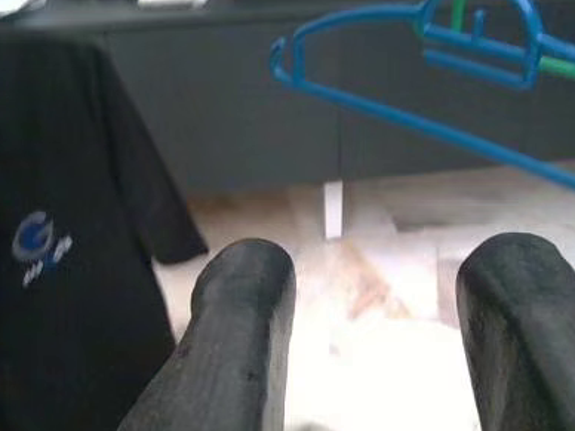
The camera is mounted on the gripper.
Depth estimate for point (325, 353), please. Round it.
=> 1.05 m
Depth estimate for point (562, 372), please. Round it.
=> 0.06 m
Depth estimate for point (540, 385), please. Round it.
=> 0.07 m
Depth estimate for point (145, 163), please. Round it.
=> 0.52 m
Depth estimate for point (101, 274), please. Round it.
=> 0.51 m
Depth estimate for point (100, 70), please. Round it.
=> 0.46 m
